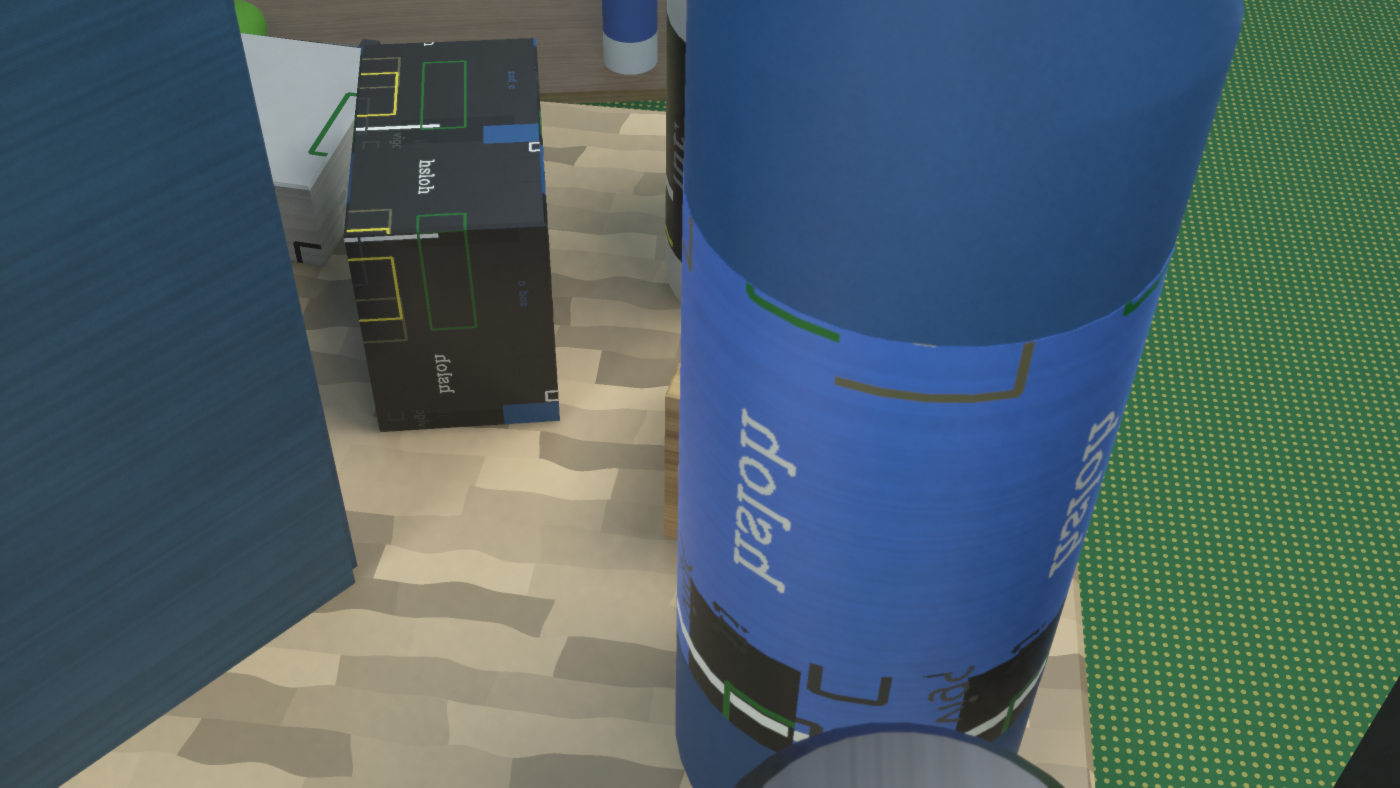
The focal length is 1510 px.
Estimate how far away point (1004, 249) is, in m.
0.20
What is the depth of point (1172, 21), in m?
0.18
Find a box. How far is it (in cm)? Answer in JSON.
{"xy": [452, 235], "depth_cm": 35.6}
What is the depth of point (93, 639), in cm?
30.9
